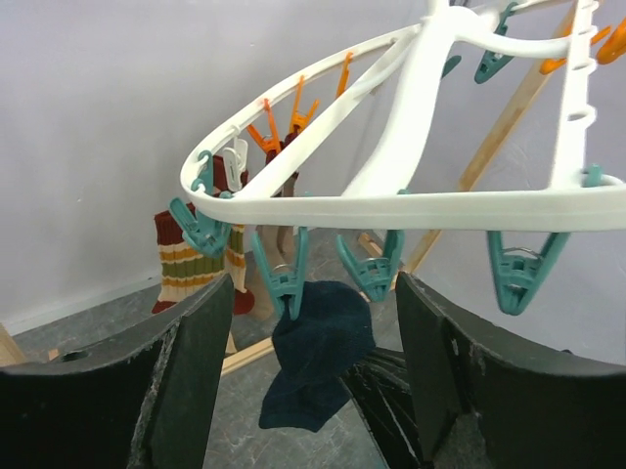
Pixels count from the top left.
> From the camera's point of view, is the spot at (x=359, y=378) or the spot at (x=339, y=129) farther away? Answer in a sentence.
Of the spot at (x=339, y=129) and the spot at (x=359, y=378), the more distant from the viewpoint is the spot at (x=339, y=129).
> Need to know the nearer one: the spot at (x=272, y=394) or the spot at (x=425, y=438). Answer in a sentence.
Between the spot at (x=425, y=438) and the spot at (x=272, y=394), the nearer to the camera turns out to be the spot at (x=425, y=438).
> Give an estimate of the distance between the spot at (x=359, y=378) and the spot at (x=245, y=49). Give it in millimeters. Answer in a sentence.
A string stretched from the spot at (x=359, y=378) to the spot at (x=245, y=49) would measure 434 mm.
> Is the spot at (x=577, y=316) more remote from the camera than the spot at (x=245, y=49)? Yes or no?
yes
> i need the depth for the spot at (x=45, y=157)
Give it in millimeters. Answer in a sentence.
The camera is separated from the spot at (x=45, y=157) by 439 mm.
> Taking depth into account, what's the distance between the spot at (x=577, y=316) and the spot at (x=339, y=129)? Give it in millimeters. Reply in plain English.
Straight-line distance, the spot at (x=577, y=316) to the spot at (x=339, y=129): 512 mm.
